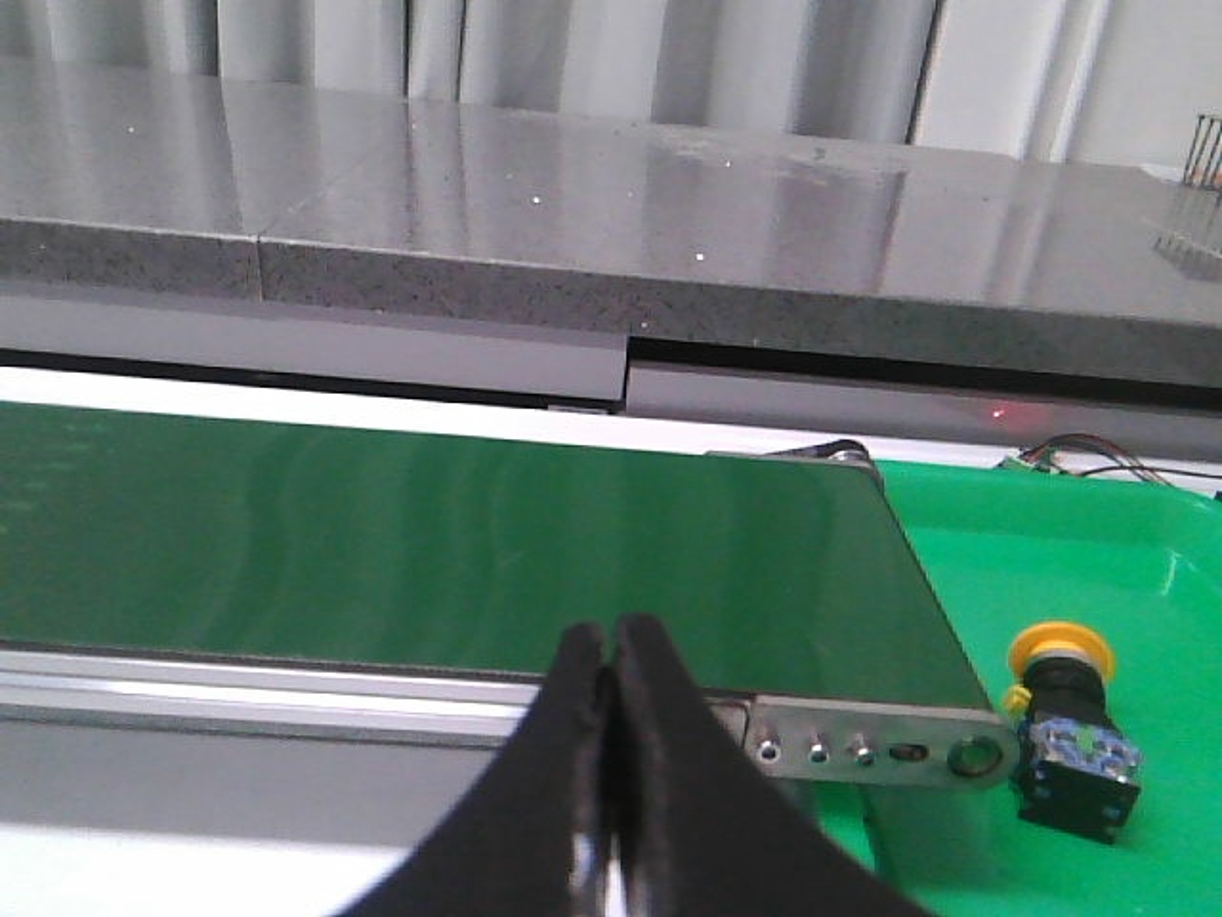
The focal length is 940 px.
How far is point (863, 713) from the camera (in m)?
0.278
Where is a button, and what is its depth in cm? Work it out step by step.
Position in the image: (1068, 719)
Opposite edges: (1064, 624), (1085, 837)
Size in the image = √((1085 − 1064)² + (837 − 624)²) = 214 px
True size ≈ 8.2 cm
Distance from the camera = focal length × true size ÷ size in the image = 940 × 8.2 ÷ 214 = 36.0 cm
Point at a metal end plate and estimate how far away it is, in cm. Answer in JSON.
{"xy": [879, 751], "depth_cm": 28.0}
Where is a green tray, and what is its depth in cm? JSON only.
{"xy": [1146, 572], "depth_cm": 48.8}
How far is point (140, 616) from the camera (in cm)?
28.9
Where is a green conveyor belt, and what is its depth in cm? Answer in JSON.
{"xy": [382, 535], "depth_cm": 33.8}
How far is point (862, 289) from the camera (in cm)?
56.7
